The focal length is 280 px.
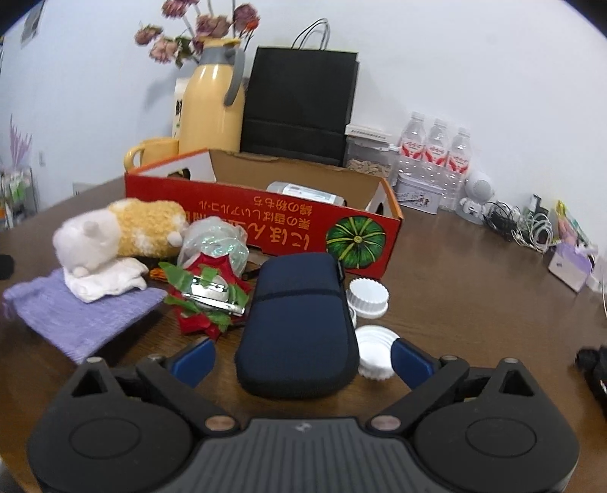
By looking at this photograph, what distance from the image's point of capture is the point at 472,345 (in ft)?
0.73

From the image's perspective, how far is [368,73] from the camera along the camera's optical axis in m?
0.57

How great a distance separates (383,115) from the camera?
2.039 ft

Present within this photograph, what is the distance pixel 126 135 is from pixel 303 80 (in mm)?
718

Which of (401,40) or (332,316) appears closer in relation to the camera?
(332,316)

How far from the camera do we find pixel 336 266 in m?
0.23

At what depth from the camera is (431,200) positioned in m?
0.57

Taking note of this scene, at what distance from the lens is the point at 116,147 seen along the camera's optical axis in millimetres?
835

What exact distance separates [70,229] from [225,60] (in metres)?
0.48

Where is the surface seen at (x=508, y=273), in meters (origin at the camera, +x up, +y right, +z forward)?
(0.001, 0.345, 0.388)

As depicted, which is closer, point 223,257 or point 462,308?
point 223,257

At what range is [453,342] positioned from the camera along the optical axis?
0.741ft

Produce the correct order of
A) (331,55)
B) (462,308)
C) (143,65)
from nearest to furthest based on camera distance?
1. (462,308)
2. (331,55)
3. (143,65)

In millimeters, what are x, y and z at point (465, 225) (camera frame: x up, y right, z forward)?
(115, 379, 579)

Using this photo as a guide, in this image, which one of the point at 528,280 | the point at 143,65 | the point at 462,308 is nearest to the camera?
the point at 462,308

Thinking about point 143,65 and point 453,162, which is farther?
point 143,65

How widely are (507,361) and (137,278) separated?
236 millimetres

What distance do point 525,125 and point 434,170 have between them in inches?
13.20

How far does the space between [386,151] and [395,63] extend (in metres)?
0.28

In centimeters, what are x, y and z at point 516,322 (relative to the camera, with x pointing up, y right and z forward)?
(-5.9, 25.4, 26.5)

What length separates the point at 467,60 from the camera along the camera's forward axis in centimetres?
47.7

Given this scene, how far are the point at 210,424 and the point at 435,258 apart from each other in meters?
0.39

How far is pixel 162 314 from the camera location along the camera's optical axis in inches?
7.91
